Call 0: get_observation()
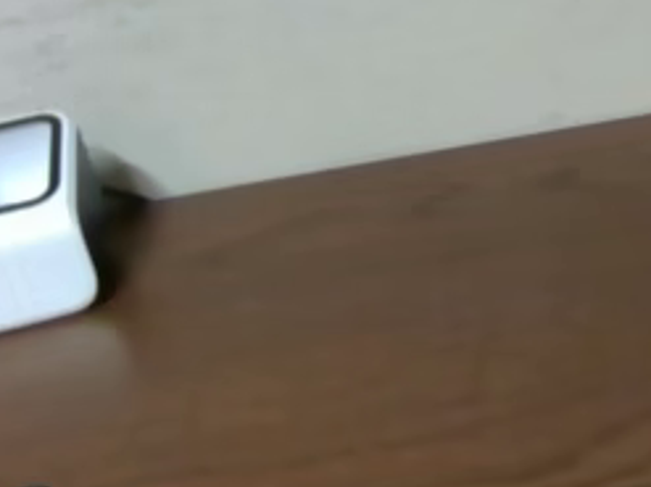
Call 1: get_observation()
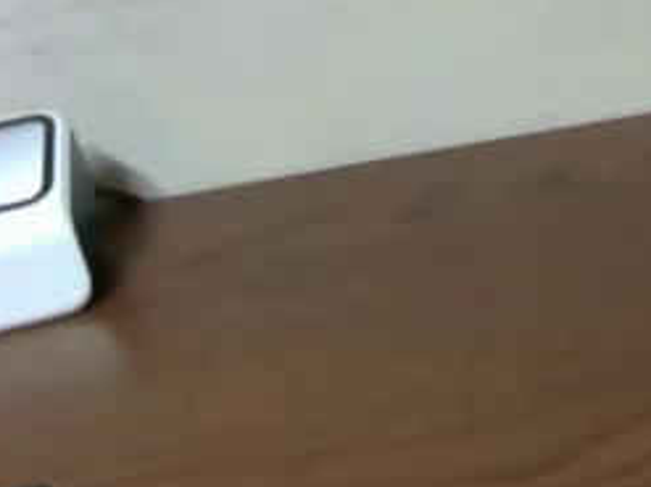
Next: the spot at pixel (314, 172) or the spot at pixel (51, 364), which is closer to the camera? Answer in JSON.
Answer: {"answer": "spot at pixel (51, 364)"}
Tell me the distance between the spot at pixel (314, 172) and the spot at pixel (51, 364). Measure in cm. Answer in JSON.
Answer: {"answer_cm": 22.6}
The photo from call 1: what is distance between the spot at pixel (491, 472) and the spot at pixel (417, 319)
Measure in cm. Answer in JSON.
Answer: {"answer_cm": 11.6}
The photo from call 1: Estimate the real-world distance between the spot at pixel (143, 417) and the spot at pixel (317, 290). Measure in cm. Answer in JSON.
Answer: {"answer_cm": 11.5}
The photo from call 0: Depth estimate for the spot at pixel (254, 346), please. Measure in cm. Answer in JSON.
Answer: {"answer_cm": 44.6}
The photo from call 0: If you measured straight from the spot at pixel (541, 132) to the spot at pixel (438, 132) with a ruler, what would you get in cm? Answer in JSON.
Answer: {"answer_cm": 7.3}
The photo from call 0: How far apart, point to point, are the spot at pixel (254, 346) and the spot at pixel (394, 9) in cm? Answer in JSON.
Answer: {"answer_cm": 24.5}
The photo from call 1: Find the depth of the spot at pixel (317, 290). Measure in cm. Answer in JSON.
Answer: {"answer_cm": 47.7}
